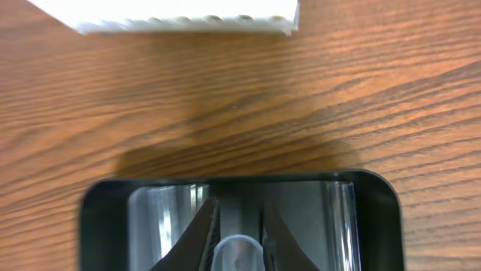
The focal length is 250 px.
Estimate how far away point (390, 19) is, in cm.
18.2
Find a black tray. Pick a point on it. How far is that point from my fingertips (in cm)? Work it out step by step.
Where the fingertips would meet: at (240, 213), depth ≈ 9.9 cm
Black tray: at (98, 203), depth ≈ 15.7 cm
Forward = object depth - fingertip depth = 15.7 - 9.9 = 5.8 cm
Right of the fingertips ≈ -9.1 cm
Down from the fingertips ≈ 1.2 cm
Total distance = √(forward² + right² + down²) = √(5.8² + (-9.1)² + 1.2²) = 10.9 cm
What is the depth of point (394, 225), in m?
0.133
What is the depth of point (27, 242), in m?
0.199
